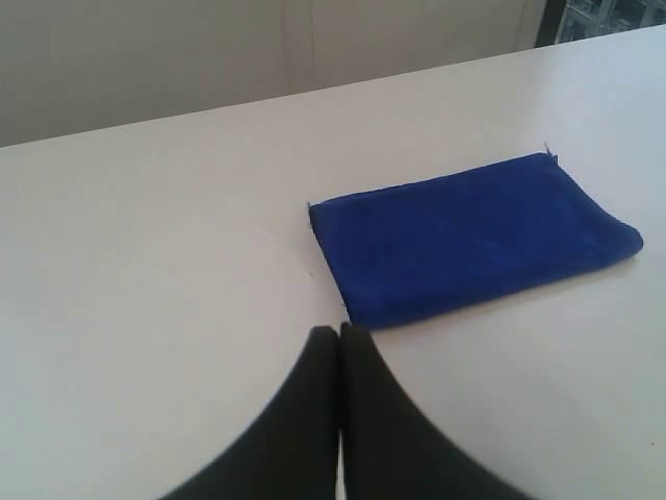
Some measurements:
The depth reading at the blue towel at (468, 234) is 51 cm.
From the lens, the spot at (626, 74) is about 76 cm away.
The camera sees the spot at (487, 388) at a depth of 40 cm.
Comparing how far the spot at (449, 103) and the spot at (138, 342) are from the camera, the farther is the spot at (449, 103).
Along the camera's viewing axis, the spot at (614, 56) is 80 cm out.
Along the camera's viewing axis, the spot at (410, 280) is 47 cm out.
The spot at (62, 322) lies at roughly 46 cm from the camera.
